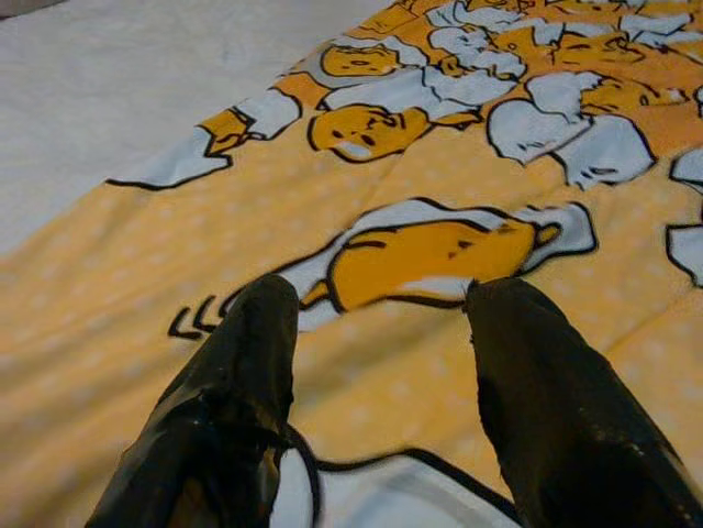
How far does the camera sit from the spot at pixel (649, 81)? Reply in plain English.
The picture puts the spot at pixel (649, 81) at a depth of 571 millimetres.

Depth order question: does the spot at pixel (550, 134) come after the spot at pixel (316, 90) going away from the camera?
No.

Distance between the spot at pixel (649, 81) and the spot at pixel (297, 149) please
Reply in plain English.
The direct distance between the spot at pixel (649, 81) and the spot at pixel (297, 149) works out to 476 millimetres.

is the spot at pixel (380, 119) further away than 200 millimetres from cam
Yes.

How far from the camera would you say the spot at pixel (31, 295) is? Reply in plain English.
The distance from the camera to the spot at pixel (31, 295) comes out to 305 millimetres.

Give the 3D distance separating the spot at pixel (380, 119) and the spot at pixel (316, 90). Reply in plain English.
The spot at pixel (380, 119) and the spot at pixel (316, 90) sit about 110 millimetres from each other.

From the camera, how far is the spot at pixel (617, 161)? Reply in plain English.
The z-distance from the camera to the spot at pixel (617, 161) is 419 millimetres.

